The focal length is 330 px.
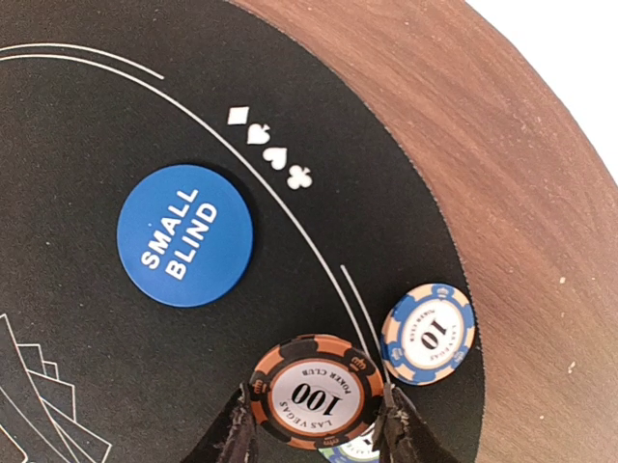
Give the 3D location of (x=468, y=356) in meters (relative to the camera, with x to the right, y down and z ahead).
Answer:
(0.068, 0.056, 0.125)

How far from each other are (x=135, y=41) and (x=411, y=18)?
0.13 meters

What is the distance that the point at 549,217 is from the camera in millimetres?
144

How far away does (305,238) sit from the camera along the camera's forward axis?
0.12 metres

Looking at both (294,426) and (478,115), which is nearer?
(294,426)

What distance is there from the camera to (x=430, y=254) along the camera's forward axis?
125 mm

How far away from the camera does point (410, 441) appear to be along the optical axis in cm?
6.1

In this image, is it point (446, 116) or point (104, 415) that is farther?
point (446, 116)

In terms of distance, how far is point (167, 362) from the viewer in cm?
10.4

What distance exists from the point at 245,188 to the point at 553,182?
0.16 meters

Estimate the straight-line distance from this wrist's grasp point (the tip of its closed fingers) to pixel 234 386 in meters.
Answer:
0.03

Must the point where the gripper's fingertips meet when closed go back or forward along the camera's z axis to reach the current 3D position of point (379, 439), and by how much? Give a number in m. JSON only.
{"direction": "back", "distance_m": 0.025}

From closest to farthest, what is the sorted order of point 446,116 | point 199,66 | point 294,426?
point 294,426
point 199,66
point 446,116

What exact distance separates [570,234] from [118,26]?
0.828 feet

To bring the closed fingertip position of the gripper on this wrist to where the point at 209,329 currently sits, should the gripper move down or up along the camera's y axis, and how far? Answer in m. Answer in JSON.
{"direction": "up", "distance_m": 0.019}

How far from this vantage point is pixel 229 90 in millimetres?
114

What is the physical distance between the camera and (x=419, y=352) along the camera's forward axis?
11.4 cm

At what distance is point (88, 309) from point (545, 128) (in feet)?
0.78

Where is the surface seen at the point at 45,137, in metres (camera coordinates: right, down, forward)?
(-0.109, -0.037, 0.099)

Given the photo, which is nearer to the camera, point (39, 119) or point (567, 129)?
point (39, 119)

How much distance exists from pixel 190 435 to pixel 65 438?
6.0cm

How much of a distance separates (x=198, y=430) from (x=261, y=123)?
11.9 centimetres

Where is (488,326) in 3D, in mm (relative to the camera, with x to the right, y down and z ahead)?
(80, 45, 132)

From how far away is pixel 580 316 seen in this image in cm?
14.7

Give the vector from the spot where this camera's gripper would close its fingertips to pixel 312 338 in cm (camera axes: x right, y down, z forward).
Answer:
(-0.2, -2.5, -0.6)

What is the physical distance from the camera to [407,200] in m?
0.12

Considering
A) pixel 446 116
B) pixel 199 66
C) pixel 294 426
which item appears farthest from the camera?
pixel 446 116
